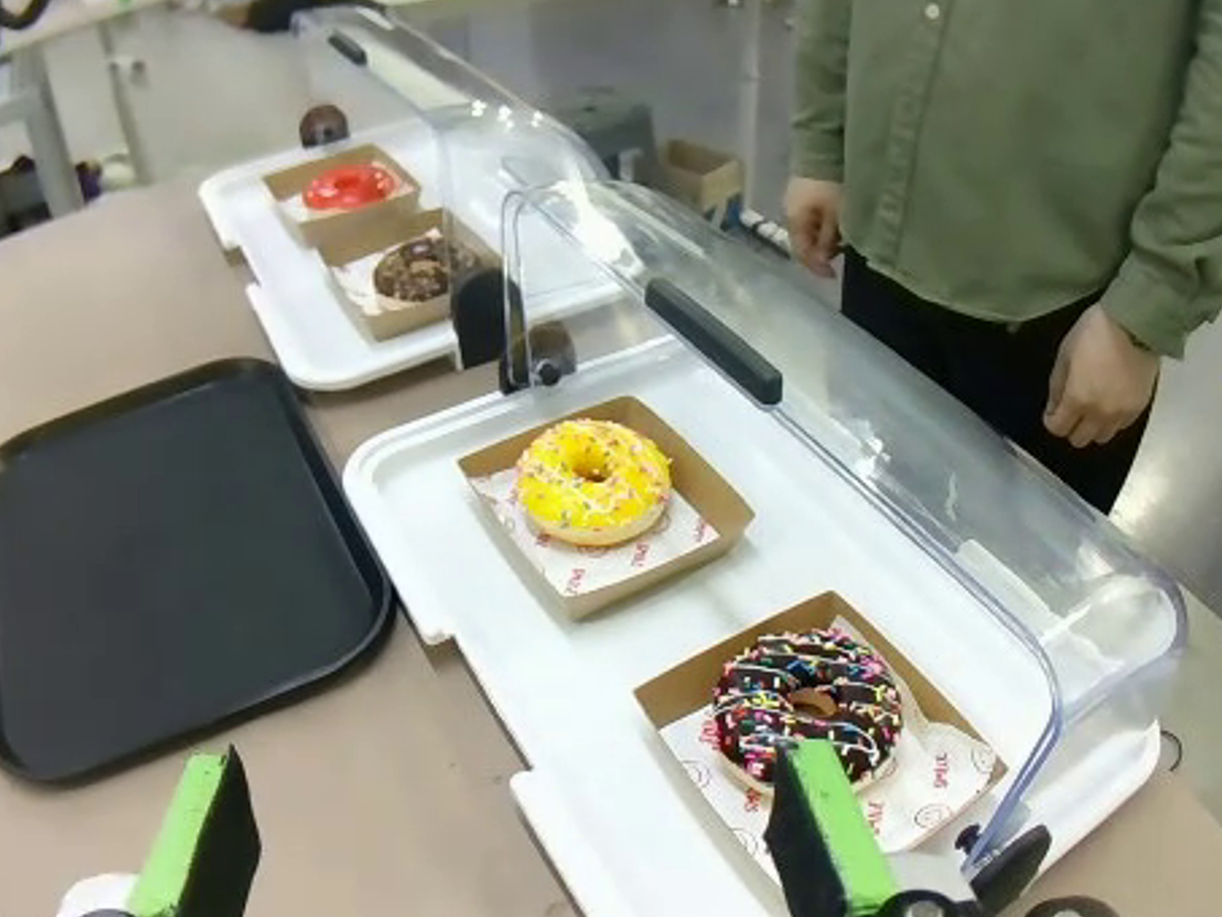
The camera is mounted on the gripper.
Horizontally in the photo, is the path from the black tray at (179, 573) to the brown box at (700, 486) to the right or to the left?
Right
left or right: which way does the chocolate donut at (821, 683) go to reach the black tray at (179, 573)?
Left
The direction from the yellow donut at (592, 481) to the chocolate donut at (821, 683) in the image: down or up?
Down
